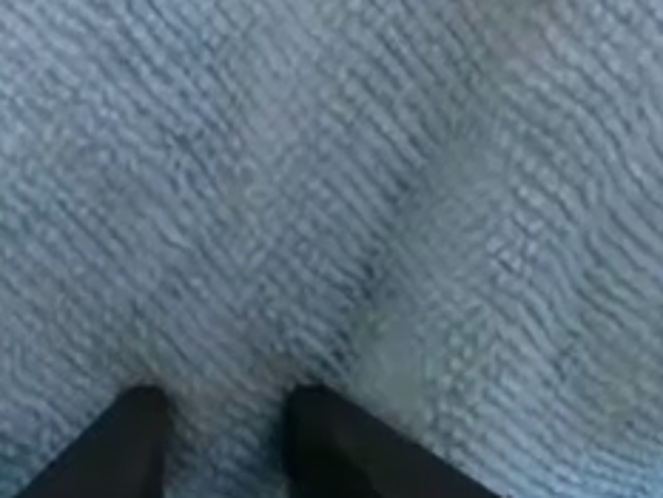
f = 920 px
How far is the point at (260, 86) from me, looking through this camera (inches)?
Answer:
3.9
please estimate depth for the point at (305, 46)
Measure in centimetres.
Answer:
9.9
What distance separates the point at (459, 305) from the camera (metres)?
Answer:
0.107
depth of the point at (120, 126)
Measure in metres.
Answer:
0.095
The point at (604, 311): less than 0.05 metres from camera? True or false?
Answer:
False.
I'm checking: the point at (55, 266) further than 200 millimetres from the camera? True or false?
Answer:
False.
